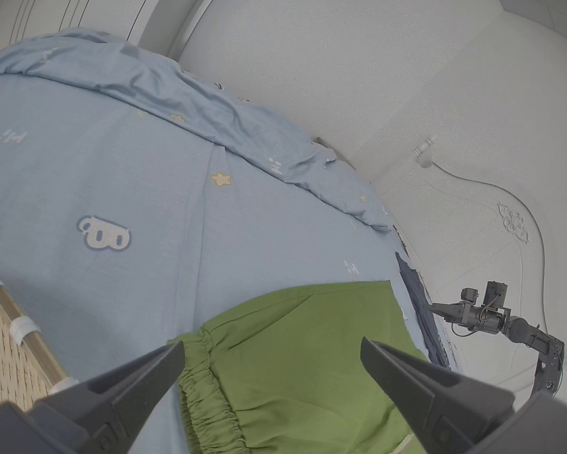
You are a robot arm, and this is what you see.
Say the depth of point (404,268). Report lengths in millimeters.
690
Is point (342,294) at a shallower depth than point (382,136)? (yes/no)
yes
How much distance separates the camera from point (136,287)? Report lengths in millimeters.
128
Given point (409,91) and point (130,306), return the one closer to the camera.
point (130,306)
